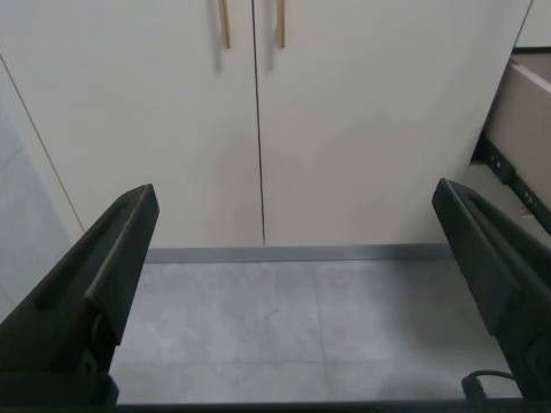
Is distance camera to the spot at (181, 324) smaller than 40 cm? Return a boolean.
false
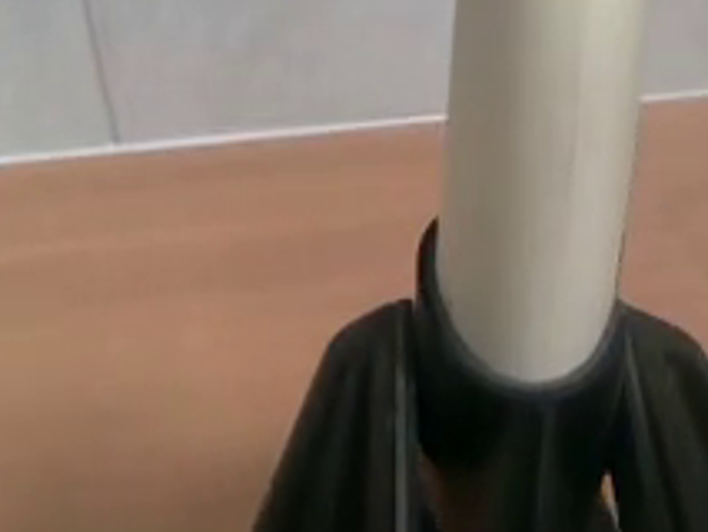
Is distance camera to the spot at (264, 88) smaller than 30 cm? Return a boolean.
false
